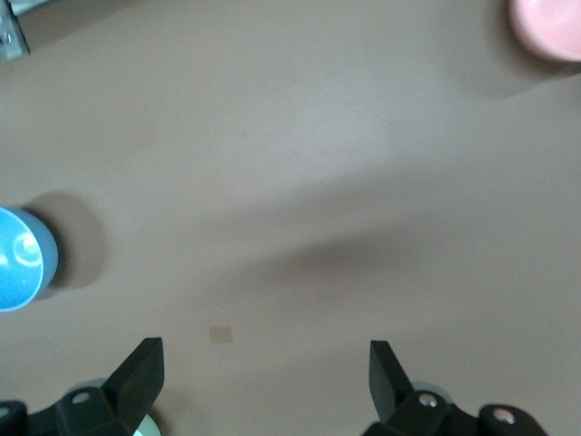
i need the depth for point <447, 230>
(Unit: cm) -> Estimated at 41.4 cm.
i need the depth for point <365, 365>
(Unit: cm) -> Estimated at 45.3 cm.
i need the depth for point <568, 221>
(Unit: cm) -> Estimated at 39.7 cm.
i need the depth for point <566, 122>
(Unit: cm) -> Estimated at 38.1 cm.
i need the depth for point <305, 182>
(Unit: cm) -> Estimated at 42.3 cm.
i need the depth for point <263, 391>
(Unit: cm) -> Estimated at 47.6 cm.
